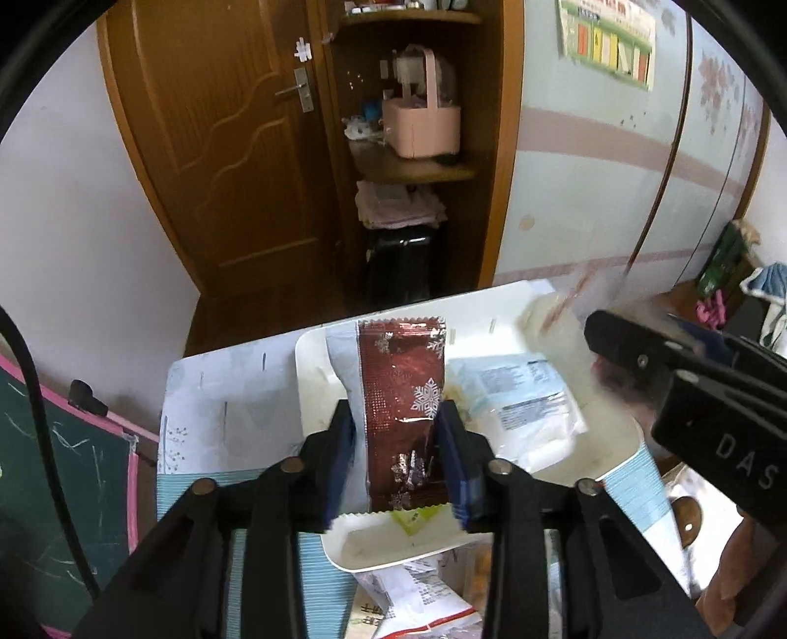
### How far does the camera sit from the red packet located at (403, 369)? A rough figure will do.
Approx. 5 inches

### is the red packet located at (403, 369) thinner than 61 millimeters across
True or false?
True

